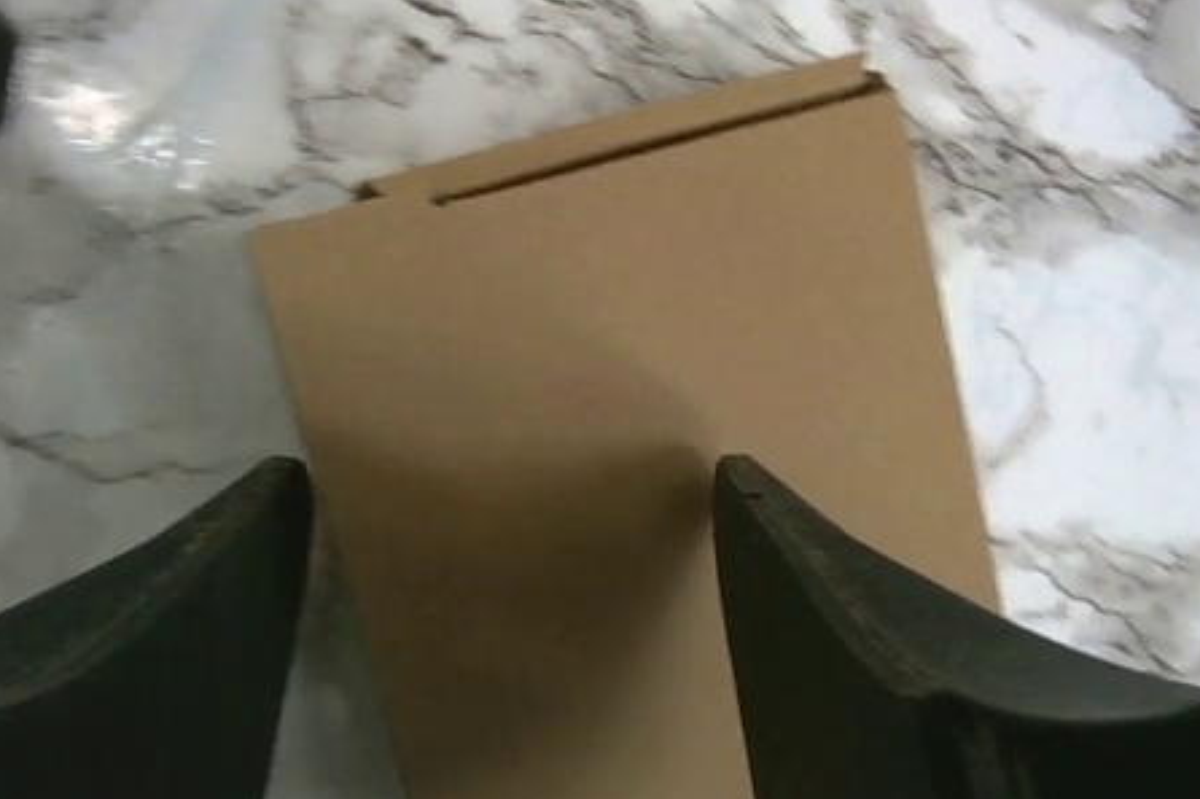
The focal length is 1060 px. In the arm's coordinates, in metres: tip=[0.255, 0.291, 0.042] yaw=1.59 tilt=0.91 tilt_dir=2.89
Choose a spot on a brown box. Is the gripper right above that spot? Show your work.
Brown box: pixel (534, 337)
Going straight down, the gripper lands at: (507, 484)
Error right in the image ≈ 0.001 m
Error up in the image ≈ 0.020 m
Image right, in the arm's axes = (cos(yaw), sin(yaw)) = (cos(1.59), sin(1.59)) = (-0.019, 1.000)
Image up, in the arm's axes = (-sin(yaw), cos(yaw)) = (-1.000, -0.019)
Move = error right * image right + error up * image up = 0.001 * (-0.019, 1.000) + 0.020 * (-1.000, -0.019) = (-0.020, 0.001) m
New position = tip + move = (0.255, 0.291) + (-0.020, 0.001) = (0.235, 0.292) m
Distance to move = sqrt((-0.020)^2 + 0.001^2) = 0.02002 m
Lined up (within 0.02 m)? 0.02002 >= 0.02, so no
